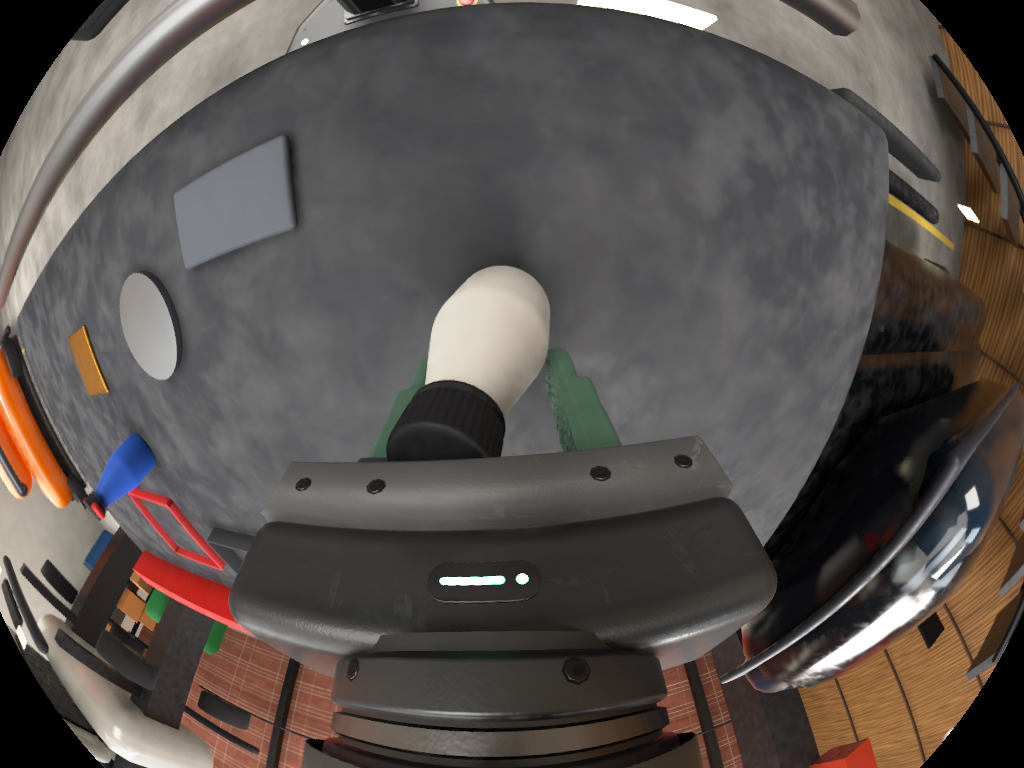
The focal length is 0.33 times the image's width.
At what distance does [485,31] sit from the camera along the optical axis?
107 millimetres

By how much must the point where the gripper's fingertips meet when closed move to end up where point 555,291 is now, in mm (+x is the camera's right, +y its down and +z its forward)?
(33, -45, 20)

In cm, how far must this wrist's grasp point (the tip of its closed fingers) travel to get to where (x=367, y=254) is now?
9.8

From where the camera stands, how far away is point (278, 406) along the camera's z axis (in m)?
0.214

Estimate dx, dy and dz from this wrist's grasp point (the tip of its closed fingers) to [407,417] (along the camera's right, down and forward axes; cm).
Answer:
(-1.8, 1.5, -8.2)

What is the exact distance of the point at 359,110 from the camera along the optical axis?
12.6cm

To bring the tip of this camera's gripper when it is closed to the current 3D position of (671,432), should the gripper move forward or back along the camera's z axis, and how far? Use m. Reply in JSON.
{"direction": "forward", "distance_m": 0.073}

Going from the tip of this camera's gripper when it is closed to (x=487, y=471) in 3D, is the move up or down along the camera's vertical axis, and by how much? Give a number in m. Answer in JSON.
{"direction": "down", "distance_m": 0.026}

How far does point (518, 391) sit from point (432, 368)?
3.0 centimetres

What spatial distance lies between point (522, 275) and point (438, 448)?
10.8cm

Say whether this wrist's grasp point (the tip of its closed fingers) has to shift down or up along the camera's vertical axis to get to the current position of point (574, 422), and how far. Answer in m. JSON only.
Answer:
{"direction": "down", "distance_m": 0.019}

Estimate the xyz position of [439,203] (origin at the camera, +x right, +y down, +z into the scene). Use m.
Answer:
(-0.038, -0.094, 0.157)

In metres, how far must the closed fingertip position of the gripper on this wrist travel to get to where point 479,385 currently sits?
0.066

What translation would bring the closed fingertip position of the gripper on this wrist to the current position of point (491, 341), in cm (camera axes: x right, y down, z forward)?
(0.2, -0.8, -5.3)

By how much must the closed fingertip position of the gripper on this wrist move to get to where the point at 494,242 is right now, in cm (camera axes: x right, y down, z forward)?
(-0.1, -6.9, 0.5)

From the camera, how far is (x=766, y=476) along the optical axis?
27.7cm

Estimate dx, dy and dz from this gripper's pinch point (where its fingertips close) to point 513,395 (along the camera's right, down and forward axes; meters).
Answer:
(0.009, 0.010, -0.051)

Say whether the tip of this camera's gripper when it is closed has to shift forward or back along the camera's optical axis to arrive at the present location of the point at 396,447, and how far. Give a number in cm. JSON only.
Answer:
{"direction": "back", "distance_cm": 8.2}

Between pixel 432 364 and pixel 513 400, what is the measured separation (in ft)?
0.097

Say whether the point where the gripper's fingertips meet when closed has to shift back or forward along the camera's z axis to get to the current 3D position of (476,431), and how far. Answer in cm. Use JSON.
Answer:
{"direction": "back", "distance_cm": 8.4}
